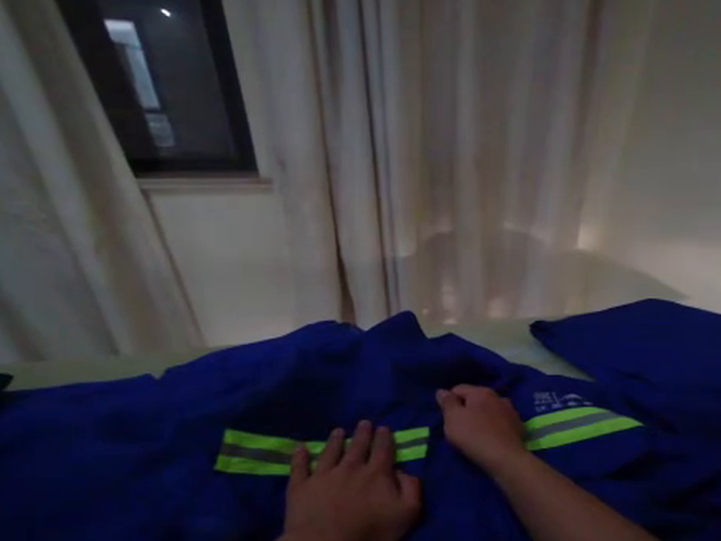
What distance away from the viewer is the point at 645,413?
1.431 feet

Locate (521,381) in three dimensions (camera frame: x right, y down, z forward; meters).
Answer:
(0.185, 0.167, 0.536)

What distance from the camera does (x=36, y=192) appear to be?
1.243m

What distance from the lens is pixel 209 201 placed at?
1.499 meters

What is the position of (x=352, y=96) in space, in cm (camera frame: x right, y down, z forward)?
(0.1, -49.1, 123.5)

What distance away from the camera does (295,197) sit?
4.332 feet

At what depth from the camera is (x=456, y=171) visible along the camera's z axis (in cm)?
140.9

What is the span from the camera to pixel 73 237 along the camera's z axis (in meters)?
1.277

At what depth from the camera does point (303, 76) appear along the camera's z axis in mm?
1224

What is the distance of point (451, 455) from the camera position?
1.411 ft

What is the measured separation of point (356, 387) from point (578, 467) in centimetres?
24.9

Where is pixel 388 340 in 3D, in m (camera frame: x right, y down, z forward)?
(0.033, 0.106, 0.579)

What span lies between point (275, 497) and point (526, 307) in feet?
4.284

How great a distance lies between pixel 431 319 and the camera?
5.456 ft

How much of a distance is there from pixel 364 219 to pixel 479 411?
99.7 centimetres

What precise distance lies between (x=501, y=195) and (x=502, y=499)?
1.219 meters
